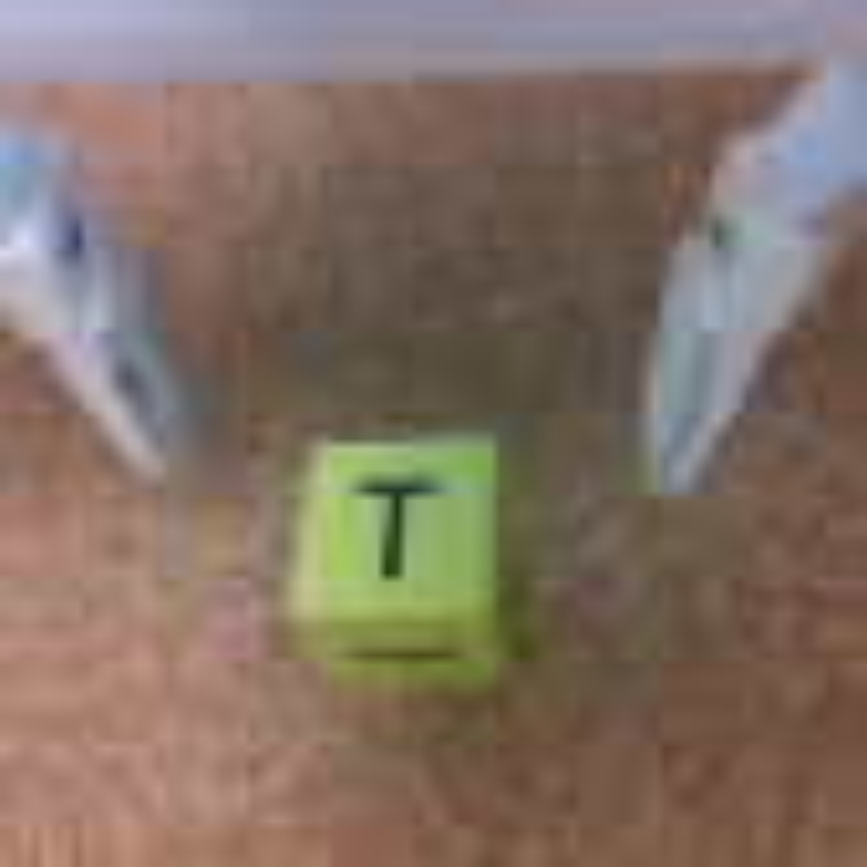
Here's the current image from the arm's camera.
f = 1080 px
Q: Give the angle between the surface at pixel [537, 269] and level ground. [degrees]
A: 0
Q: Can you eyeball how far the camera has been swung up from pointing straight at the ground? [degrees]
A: 35
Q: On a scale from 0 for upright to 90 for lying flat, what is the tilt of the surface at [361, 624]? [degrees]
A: 0
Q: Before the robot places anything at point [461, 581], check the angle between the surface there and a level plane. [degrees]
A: 3
